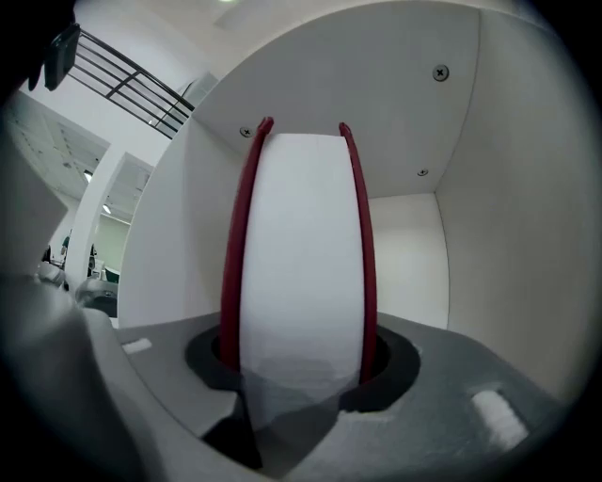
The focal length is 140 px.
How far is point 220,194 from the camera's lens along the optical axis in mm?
140

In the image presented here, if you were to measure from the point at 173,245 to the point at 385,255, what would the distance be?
0.828ft

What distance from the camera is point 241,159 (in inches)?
6.29

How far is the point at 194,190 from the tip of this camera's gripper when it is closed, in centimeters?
13.9

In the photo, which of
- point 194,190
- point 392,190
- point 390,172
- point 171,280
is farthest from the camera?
point 392,190

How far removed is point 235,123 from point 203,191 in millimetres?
76

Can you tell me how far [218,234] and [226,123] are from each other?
117 mm

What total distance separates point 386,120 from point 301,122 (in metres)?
0.080

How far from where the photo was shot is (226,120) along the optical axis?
0.107 meters

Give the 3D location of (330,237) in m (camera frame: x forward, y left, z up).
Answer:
(0.062, -0.013, 0.001)

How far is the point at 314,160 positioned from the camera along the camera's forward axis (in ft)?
0.232

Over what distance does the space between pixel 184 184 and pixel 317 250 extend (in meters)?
0.135

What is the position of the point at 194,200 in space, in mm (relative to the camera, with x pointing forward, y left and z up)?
(115, 103, 37)

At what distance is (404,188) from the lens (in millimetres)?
181

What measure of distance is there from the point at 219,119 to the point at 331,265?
16.8 cm

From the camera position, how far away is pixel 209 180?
0.416 feet

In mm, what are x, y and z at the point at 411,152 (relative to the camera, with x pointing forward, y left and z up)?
(121, -123, 98)

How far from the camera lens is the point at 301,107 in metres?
0.098

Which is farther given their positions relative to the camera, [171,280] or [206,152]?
[206,152]

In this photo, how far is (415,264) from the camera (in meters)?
0.170

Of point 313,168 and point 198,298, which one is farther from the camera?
point 198,298

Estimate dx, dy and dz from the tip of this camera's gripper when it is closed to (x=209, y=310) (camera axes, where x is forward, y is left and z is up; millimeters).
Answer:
(15, 88, -20)

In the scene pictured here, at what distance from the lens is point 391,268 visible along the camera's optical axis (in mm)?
184

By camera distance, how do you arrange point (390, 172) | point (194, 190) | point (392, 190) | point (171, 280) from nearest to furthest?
point (171, 280) < point (194, 190) < point (390, 172) < point (392, 190)

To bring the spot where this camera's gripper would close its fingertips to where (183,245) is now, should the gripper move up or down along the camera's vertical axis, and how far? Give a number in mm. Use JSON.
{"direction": "up", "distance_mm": 48}

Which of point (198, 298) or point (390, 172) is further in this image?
point (390, 172)

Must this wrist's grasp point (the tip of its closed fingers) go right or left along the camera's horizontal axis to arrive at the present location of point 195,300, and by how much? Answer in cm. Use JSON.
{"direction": "left", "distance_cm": 9.5}
